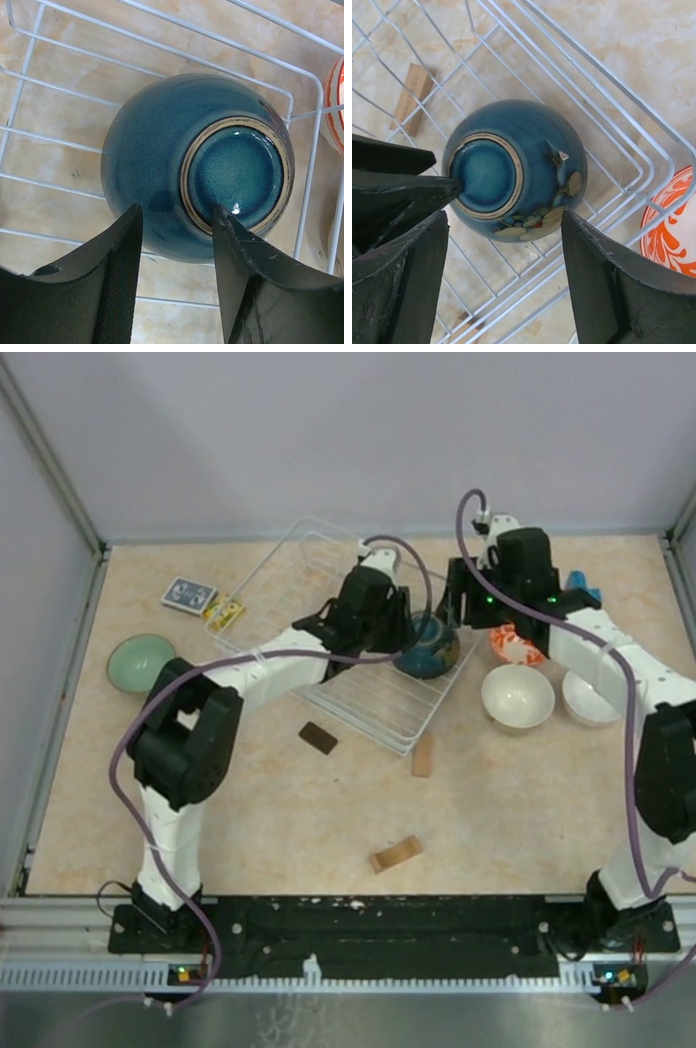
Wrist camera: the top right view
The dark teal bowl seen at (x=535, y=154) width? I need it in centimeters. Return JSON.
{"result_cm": 9.5}
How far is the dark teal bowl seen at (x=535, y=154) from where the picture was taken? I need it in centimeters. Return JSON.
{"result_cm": 21.0}
